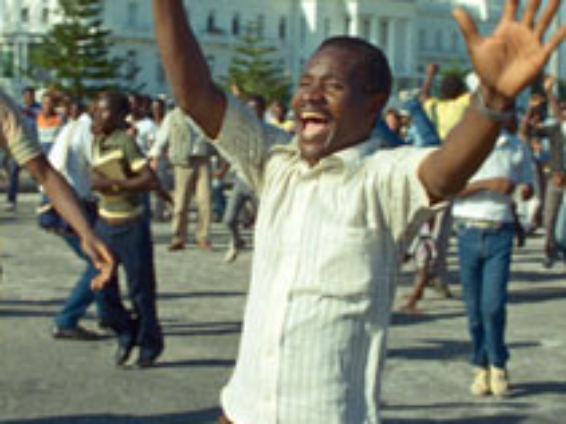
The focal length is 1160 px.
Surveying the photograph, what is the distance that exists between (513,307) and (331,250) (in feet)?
27.0

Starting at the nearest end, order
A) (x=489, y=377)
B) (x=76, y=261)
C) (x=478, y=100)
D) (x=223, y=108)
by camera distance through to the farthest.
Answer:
(x=478, y=100)
(x=223, y=108)
(x=489, y=377)
(x=76, y=261)

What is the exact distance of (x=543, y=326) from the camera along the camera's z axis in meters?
9.52

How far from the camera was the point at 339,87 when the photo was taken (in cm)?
258

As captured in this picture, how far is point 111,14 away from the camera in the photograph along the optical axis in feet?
259

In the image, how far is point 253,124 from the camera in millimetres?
2827

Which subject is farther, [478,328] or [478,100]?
[478,328]

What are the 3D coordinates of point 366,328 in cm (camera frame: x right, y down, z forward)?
(19, 26, 264)

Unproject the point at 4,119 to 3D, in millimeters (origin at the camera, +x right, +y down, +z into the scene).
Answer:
(-1041, -345, 4303)

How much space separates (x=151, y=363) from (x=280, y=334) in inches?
199

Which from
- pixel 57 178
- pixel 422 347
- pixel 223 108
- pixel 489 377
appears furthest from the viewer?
pixel 422 347

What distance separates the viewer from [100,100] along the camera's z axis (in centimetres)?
807

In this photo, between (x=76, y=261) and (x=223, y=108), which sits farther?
(x=76, y=261)

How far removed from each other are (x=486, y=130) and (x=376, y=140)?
6.64 meters

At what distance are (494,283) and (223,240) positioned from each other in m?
8.86

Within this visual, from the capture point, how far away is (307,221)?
2.65 meters

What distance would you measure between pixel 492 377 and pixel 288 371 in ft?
15.2

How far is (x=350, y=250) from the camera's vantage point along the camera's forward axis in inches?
103

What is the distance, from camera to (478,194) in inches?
278

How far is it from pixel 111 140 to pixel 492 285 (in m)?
2.71

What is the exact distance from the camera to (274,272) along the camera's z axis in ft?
8.86

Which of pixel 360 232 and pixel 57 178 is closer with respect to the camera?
pixel 360 232

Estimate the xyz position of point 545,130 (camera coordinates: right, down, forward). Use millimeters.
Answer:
(2826, -881, 12534)
